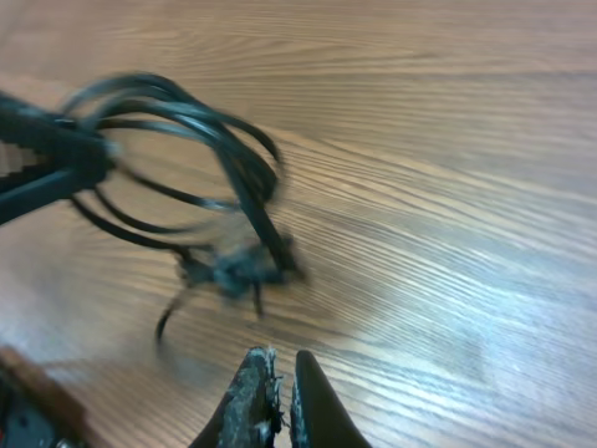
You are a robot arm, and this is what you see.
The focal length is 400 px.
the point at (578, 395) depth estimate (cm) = 27.0
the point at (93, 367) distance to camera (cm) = 41.9
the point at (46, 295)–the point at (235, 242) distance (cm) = 26.2
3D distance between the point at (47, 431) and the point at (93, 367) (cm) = 6.6
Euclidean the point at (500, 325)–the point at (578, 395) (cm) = 6.2
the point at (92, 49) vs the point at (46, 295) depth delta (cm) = 17.0
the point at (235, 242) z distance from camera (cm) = 41.3
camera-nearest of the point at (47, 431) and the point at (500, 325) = point at (500, 325)
